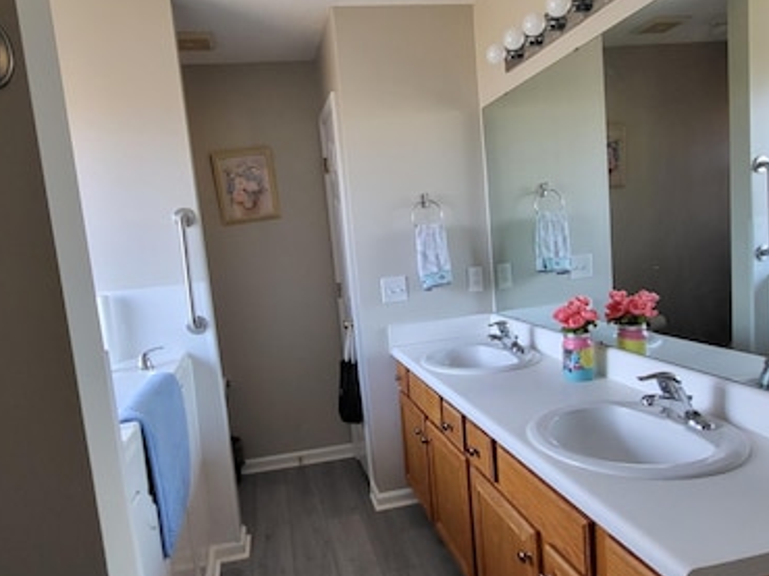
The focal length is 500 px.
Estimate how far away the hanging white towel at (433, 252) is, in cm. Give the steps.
Endpoints: (428, 222), (436, 288)
Physical size ≈ 32.3 cm
Size in the image = √((436 - 428)² + (288 - 222)²) = 66 px
Depth = focal length × physical size / size in the image = 500 × 32.3 / 66 = 244.7 cm
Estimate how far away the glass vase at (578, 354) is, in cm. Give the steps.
Endpoints: (578, 333), (578, 381)
Physical size ≈ 16.3 cm
Size in the image = 381 - 333 = 48 px
Depth = focal length × physical size / size in the image = 500 × 16.3 / 48 = 169.8 cm
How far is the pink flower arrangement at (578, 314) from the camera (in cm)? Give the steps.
Endpoints: (559, 327), (594, 305)
Physical size ≈ 13.8 cm
Size in the image = √((594 - 559)² + (327 - 305)²) = 41 px
Depth = focal length × physical size / size in the image = 500 × 13.8 / 41 = 168.3 cm
